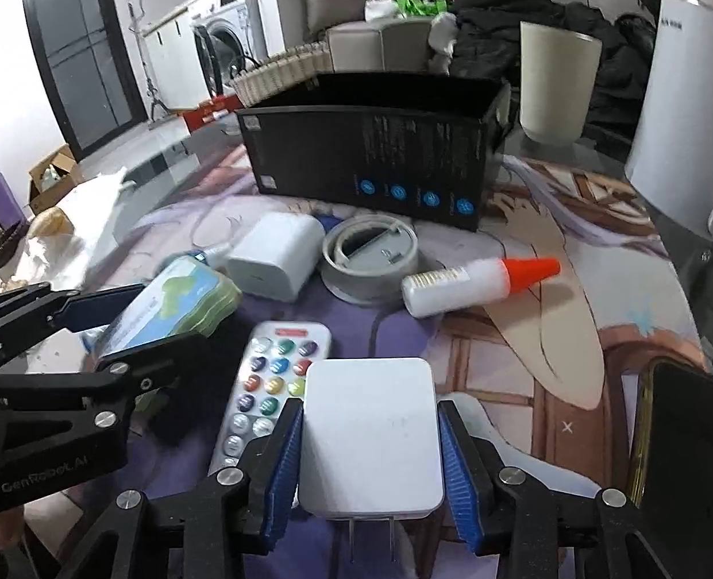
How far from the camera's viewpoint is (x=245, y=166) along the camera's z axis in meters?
0.320

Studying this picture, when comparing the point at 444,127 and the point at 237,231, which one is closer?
the point at 444,127

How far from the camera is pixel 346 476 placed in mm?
94

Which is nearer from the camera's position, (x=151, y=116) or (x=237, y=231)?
(x=237, y=231)

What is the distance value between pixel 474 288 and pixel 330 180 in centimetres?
13.0

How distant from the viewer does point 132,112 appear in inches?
89.86

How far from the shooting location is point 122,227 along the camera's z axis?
0.282 metres

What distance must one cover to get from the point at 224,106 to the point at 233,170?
123.1cm

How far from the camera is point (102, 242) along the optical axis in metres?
0.271

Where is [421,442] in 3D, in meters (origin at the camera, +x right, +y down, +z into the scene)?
(0.020, 0.046, 0.099)

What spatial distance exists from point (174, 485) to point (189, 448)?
0.019 meters

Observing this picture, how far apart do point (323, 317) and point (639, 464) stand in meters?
0.163

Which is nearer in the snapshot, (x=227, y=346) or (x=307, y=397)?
(x=307, y=397)

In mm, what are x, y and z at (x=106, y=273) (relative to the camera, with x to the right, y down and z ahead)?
(-204, -18, 235)

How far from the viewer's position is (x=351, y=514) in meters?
0.087

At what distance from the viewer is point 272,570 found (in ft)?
0.313

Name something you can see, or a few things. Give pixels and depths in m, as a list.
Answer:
- flat white wall charger (369, 437): 0.101 m

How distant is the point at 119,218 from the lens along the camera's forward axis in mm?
298
